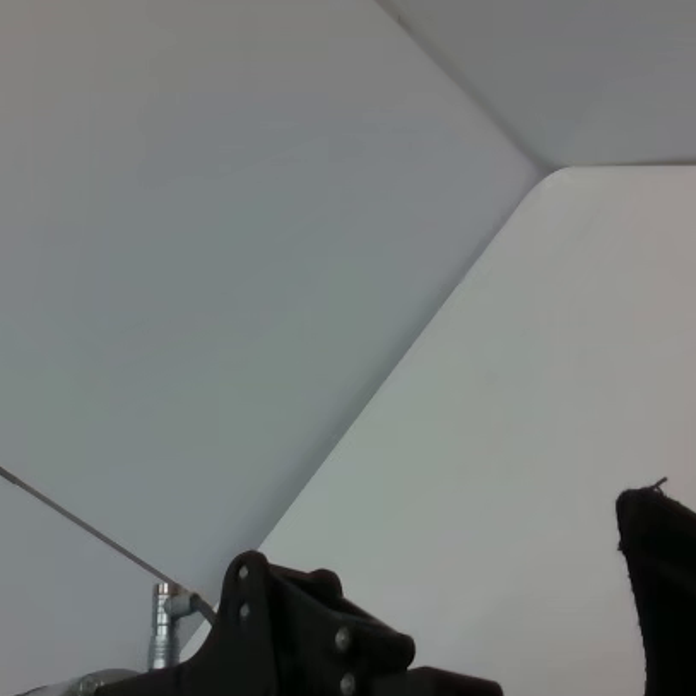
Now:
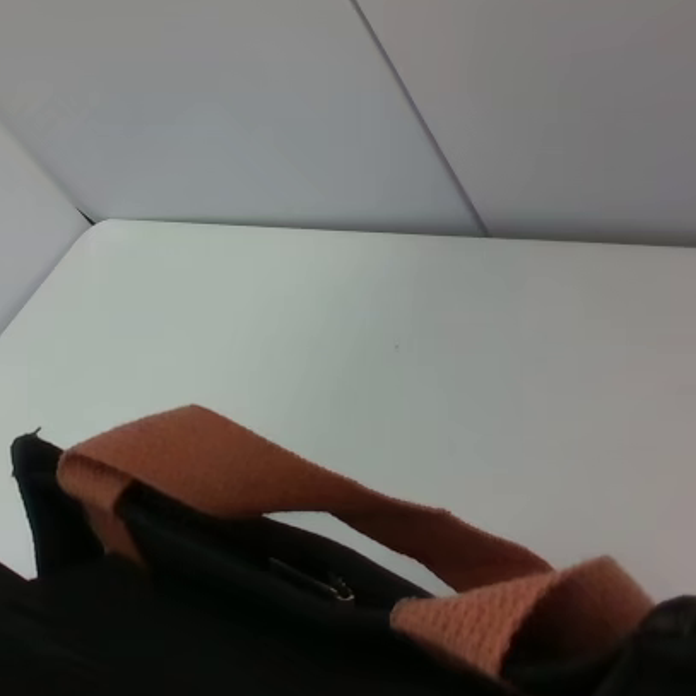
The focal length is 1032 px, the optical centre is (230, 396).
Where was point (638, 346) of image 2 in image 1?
out of view
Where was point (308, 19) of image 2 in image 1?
out of view
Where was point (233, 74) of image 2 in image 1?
out of view
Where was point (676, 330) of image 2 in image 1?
out of view
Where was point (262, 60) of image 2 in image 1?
out of view
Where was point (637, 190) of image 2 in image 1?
out of view
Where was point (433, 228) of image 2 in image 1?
out of view
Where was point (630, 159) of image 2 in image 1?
out of view
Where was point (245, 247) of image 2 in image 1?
out of view
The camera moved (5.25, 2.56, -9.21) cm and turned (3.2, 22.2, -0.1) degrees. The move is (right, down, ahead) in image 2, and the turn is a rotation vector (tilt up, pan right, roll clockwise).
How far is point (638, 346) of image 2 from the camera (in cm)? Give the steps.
Match in image 1: out of view, so can't triangulate
Estimated depth ≈ 45.2 cm
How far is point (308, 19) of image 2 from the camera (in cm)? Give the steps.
Match in image 1: out of view, so can't triangulate
Estimated depth ≈ 49.1 cm
